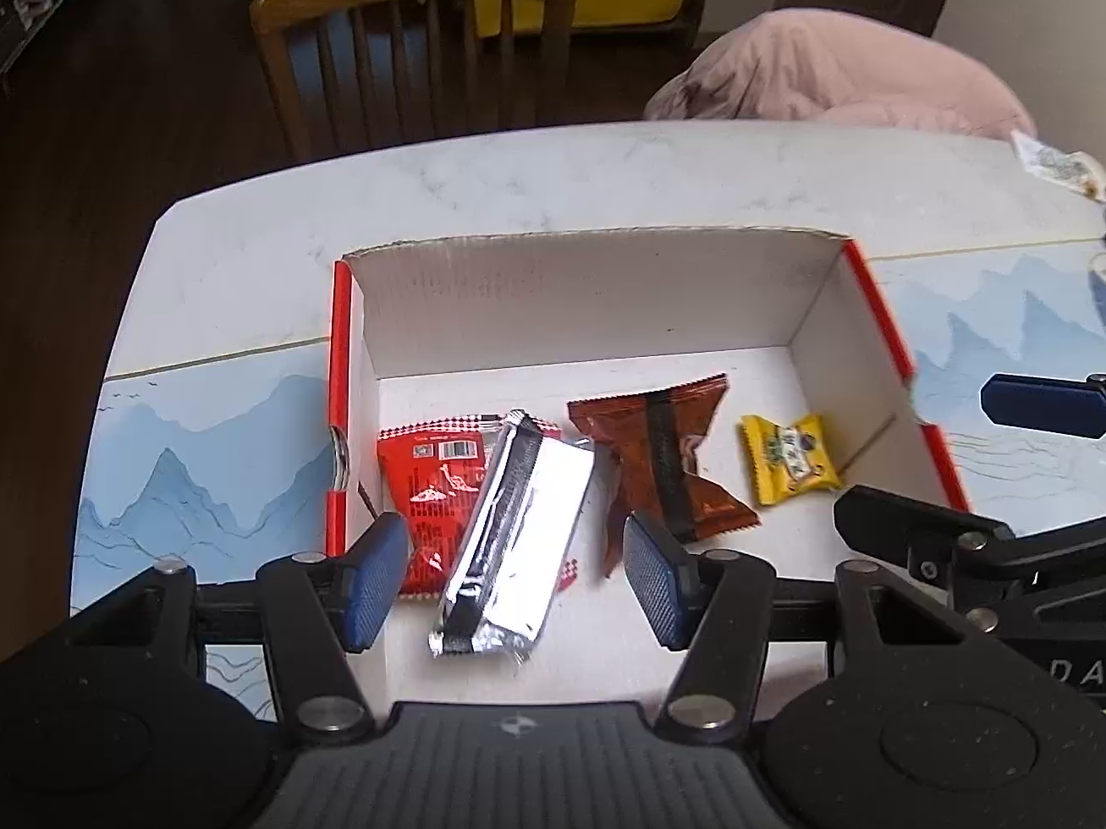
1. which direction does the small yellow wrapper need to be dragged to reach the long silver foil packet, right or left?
left
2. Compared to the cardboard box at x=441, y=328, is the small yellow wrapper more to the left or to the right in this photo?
right
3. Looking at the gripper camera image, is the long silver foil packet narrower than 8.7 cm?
yes
